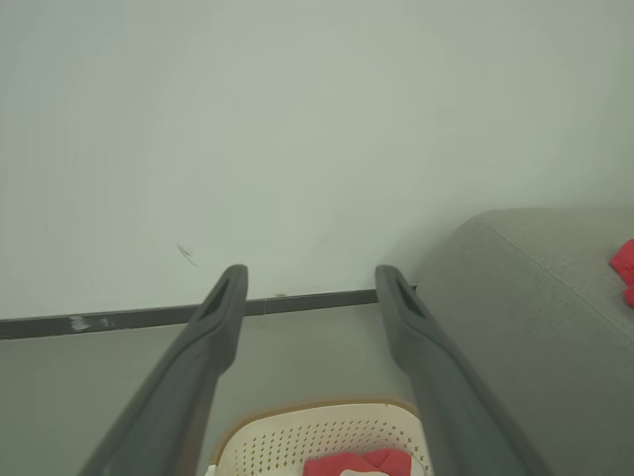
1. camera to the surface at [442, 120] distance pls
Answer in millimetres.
Close to 557 mm.
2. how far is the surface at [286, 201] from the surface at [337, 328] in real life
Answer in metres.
I get 0.324 m.
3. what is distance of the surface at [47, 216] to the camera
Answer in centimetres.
Depth: 47.2 cm.
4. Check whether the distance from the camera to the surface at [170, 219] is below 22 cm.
No.
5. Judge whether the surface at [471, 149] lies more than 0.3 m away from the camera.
Yes.
